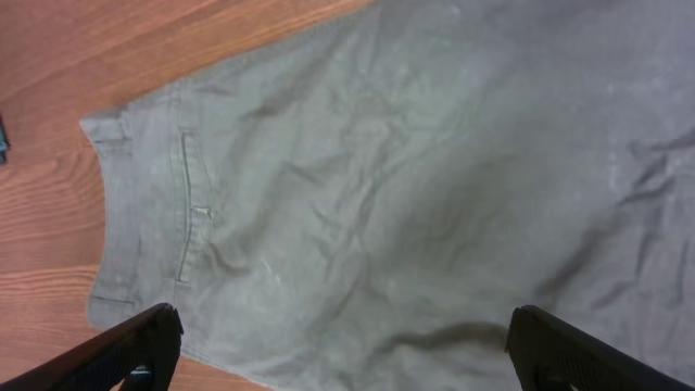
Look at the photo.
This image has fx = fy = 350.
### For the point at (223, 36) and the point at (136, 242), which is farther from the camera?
the point at (136, 242)

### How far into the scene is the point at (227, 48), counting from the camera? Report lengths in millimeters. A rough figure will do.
296 millimeters

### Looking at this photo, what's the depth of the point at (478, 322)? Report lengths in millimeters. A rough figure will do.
247 millimeters

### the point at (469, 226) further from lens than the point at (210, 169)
nope

